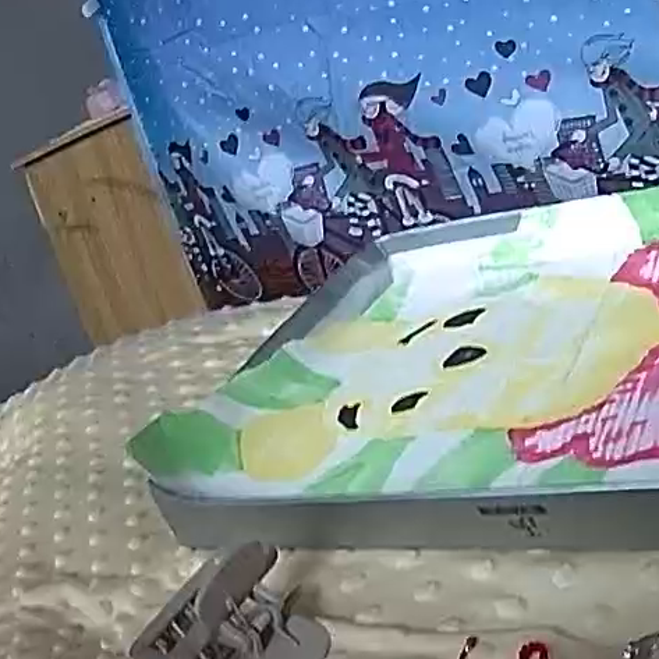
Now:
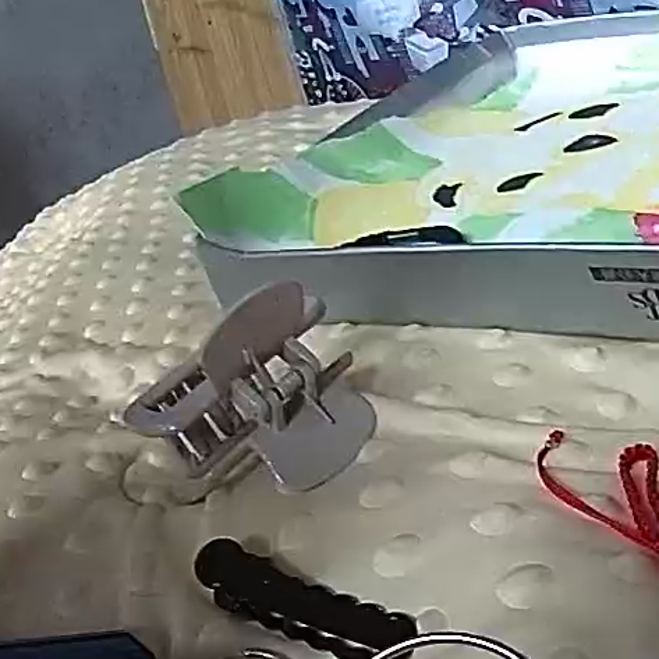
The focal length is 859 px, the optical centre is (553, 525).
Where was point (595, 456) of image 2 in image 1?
[501, 653]
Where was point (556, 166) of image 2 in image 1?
[438, 384]
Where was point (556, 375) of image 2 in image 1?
[462, 587]
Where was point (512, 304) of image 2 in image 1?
[419, 532]
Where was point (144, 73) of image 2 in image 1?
[33, 250]
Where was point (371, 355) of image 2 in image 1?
[313, 581]
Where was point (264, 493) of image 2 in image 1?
out of view
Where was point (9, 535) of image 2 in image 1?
out of view
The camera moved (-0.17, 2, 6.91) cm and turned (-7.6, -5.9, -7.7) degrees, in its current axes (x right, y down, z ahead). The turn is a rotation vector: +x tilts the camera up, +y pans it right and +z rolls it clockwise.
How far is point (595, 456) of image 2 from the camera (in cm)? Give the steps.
In image 1: (501, 653)
Lens distortion: small
Corrected for the turn = (501, 653) rotated by (7.6, 5.9, 7.7) degrees = (581, 536)
Shift in y = 536 - 456 = 80 px
Pixels from centre = 536 - 525 = 11 px
Depth = (focal length · move down - pixels from centre · move ahead) / shift = (859 · 2 - 11 · 6.91) / 80 = (1718 - 76.01) / 80 = 1641.99 / 80 = 20.5 cm
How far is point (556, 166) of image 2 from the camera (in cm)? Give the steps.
In image 1: (438, 384)
Lens distortion: too large to triangulate
Depth by eye ≈ 32.5 cm
